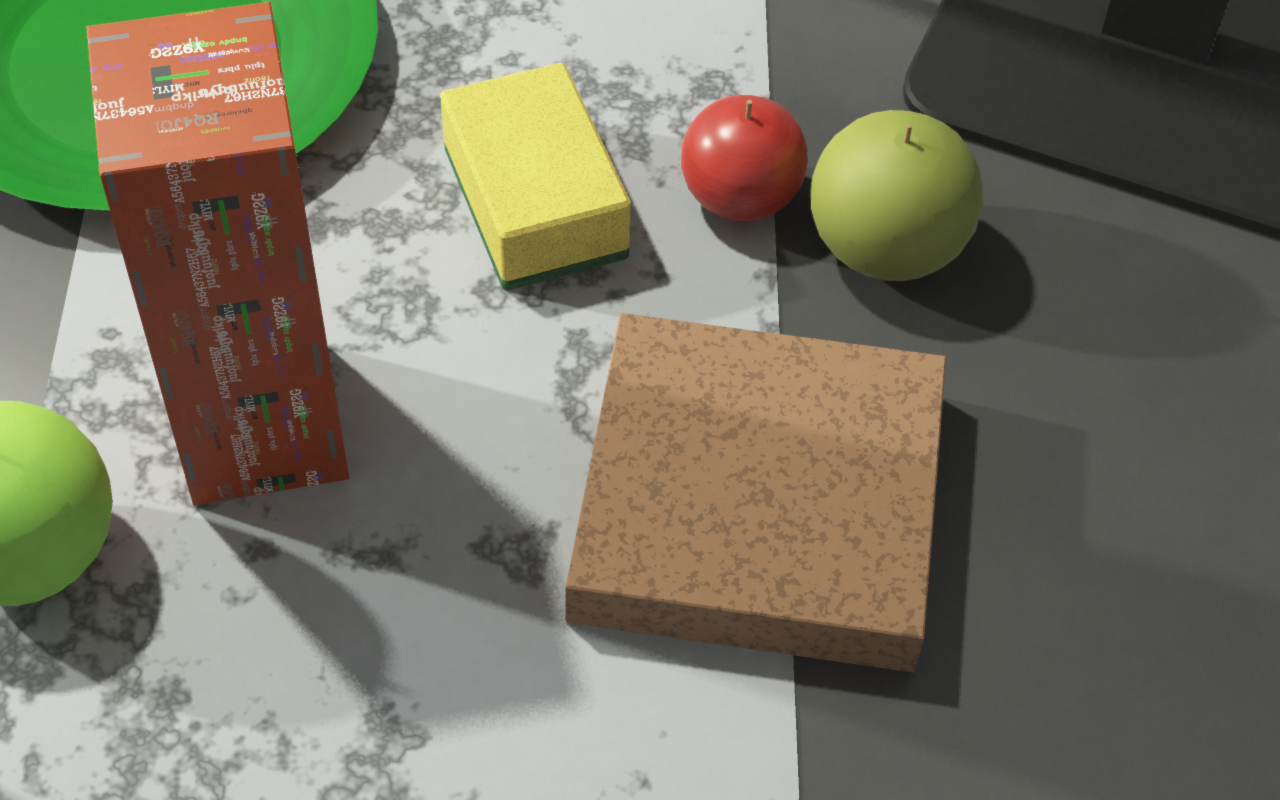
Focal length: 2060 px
Measured from the camera, the sponge at (x=535, y=176) is 947 millimeters away.
Judging by eye, the box at (x=218, y=246) is 756 millimeters from the camera.
In this image, the depth of the point at (x=805, y=405) is roughly 888 millimeters.
The depth of the point at (x=815, y=267) is 973 millimeters.
Judging by eye, the point at (x=645, y=450) is 873 millimeters from the camera.
The z-distance from the camera to the point at (x=1109, y=16) is 1044 millimeters.
